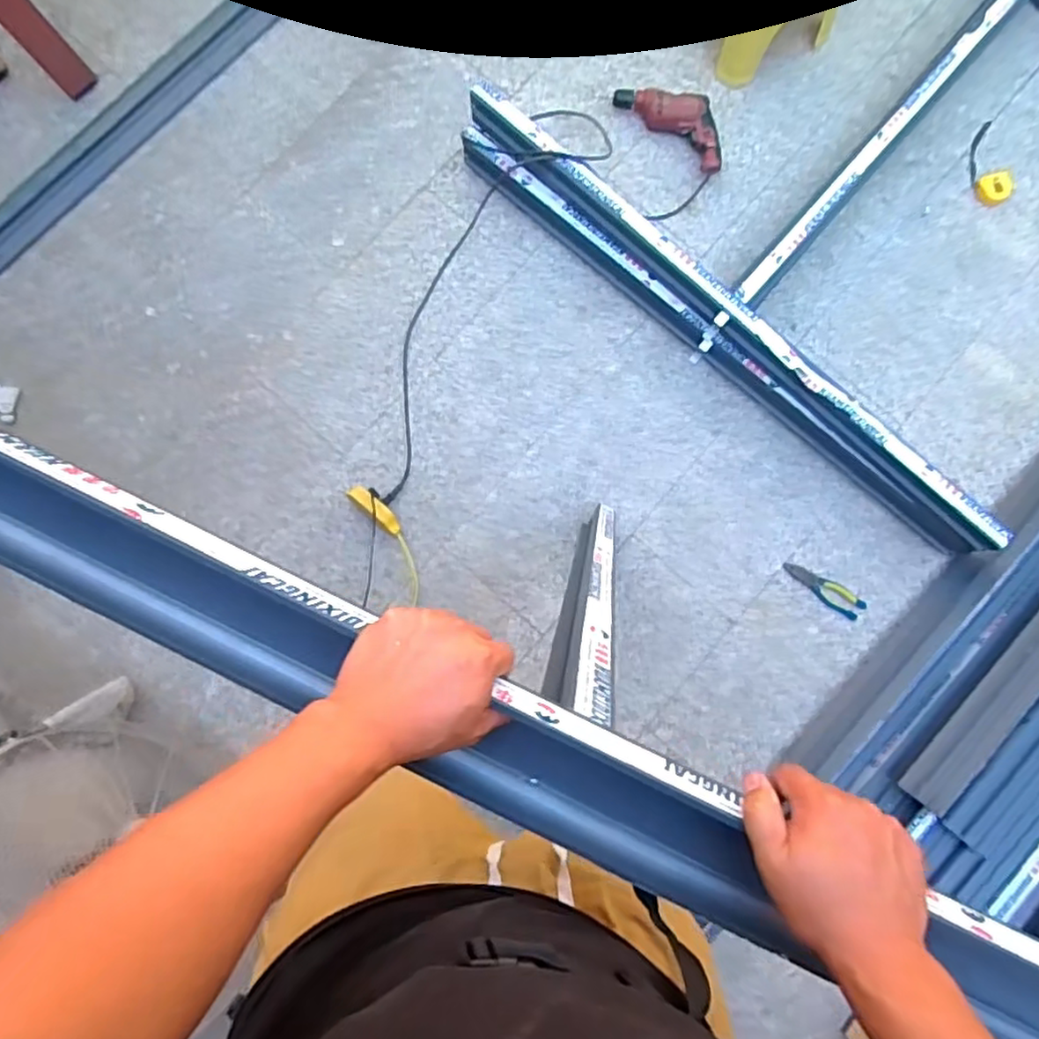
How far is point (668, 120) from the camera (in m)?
1.502
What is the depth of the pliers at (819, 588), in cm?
144.0
